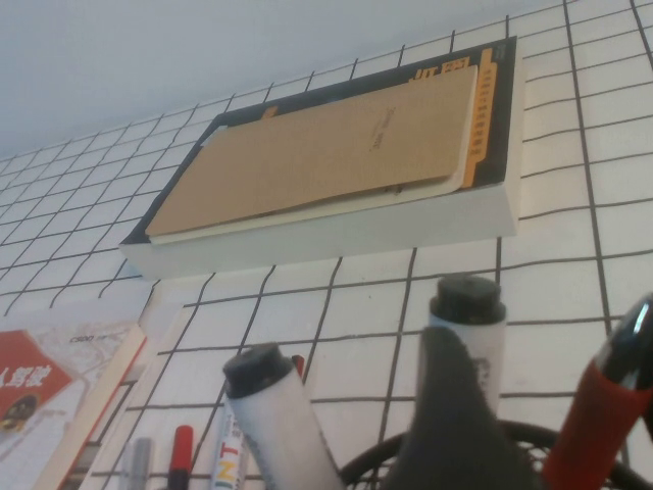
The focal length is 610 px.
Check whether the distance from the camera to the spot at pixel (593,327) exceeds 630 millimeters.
no
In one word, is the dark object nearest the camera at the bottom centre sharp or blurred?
Blurred
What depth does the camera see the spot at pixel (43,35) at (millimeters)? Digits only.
685
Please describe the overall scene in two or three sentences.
A brown-covered notebook rests on top of a thick black-and-orange book on a white surface patterned with dark grid lines. Several markers and pens, including white ones with black caps and some red ones, stand in the foreground near the curved rim of a black mesh object. Part of another book with a red design on its cover is visible at the lower left.
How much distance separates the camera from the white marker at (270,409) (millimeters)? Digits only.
124
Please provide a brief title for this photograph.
Books and Markers on a Grid-Patterned Surface
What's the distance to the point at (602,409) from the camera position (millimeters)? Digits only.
111
